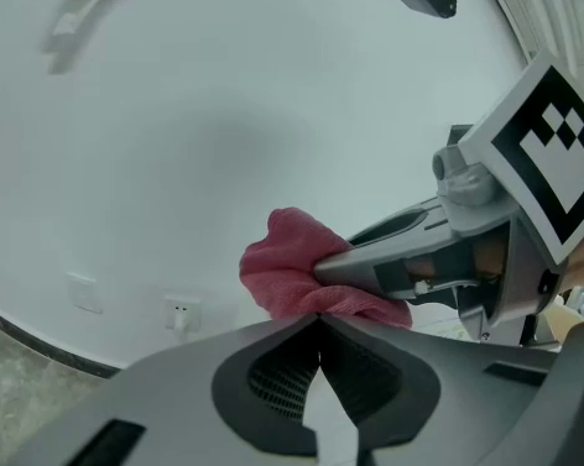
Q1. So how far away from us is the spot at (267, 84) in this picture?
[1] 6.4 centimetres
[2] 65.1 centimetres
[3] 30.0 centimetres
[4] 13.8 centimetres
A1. [3] 30.0 centimetres

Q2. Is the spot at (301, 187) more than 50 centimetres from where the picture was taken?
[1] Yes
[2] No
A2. [2] No

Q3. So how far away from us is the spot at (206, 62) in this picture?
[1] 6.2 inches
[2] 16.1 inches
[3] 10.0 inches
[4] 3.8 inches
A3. [3] 10.0 inches

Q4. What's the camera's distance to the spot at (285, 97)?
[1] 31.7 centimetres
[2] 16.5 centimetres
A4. [1] 31.7 centimetres

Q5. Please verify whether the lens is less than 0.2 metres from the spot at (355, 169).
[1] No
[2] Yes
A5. [1] No

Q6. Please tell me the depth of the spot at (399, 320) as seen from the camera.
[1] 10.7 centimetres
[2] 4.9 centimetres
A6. [1] 10.7 centimetres

